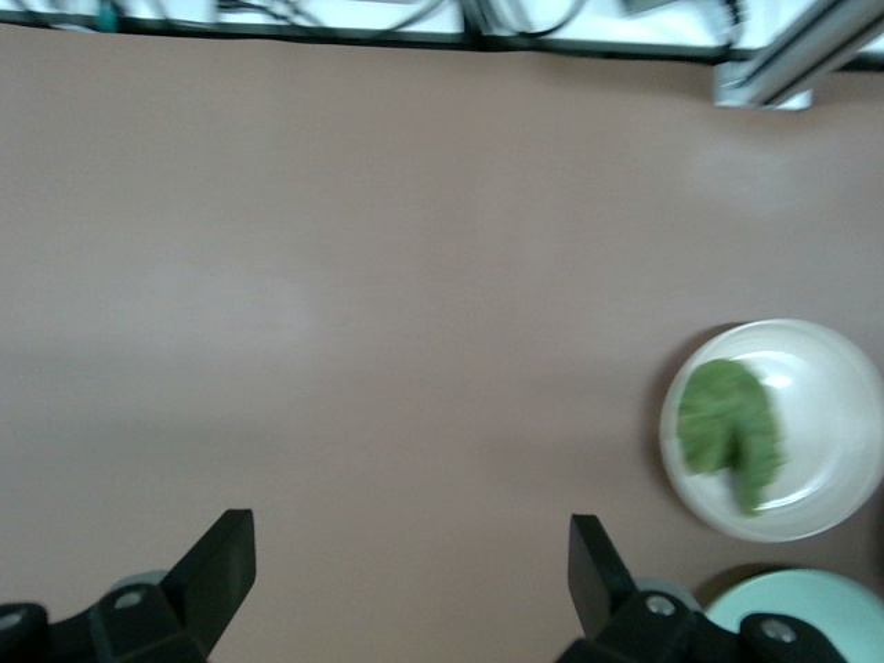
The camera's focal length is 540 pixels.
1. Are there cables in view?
Yes, there are some cables along the top edge.
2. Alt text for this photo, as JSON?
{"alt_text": "A robot gripper's view of a tan surface with a green leaf in a white dish"}
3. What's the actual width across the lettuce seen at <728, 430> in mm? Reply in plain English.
Looks like 105 mm.
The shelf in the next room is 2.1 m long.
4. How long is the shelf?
2.1 m
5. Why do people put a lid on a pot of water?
A lid traps heat, so the water boils faster.
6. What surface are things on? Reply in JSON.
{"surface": "smooth, slightly shiny tan tabletop"}
